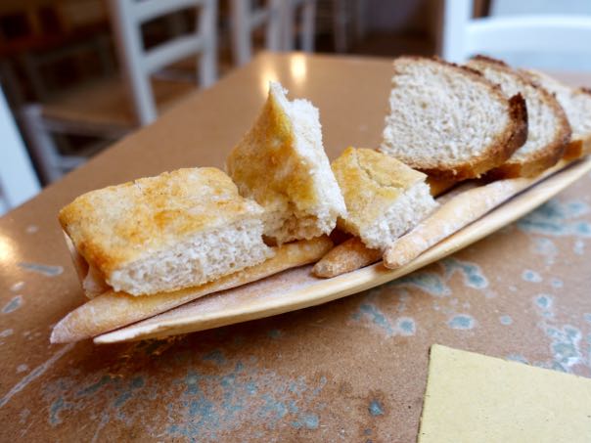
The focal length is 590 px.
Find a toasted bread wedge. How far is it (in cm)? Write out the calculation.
Location: (166, 232)
Opposite edges: (68, 236), (262, 226)
Span in pixels = √((262 − 68)² + (236 − 226)²) = 194 px
Physical span ≈ 9.1 cm
Depth = focal length × physical span ÷ span in pixels = 590 × 9.1 ÷ 194 = 27.7 cm
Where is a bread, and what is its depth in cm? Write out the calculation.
Location: (164, 301)
Opposite edges: (51, 334), (331, 244)
Span in pixels = √((331 − 51)² + (334 − 244)²) = 294 px
Physical span ≈ 13.3 cm
Depth = focal length × physical span ÷ span in pixels = 590 × 13.3 ÷ 294 = 26.7 cm
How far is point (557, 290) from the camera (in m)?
0.335
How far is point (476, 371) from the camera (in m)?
0.285
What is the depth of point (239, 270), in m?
0.291
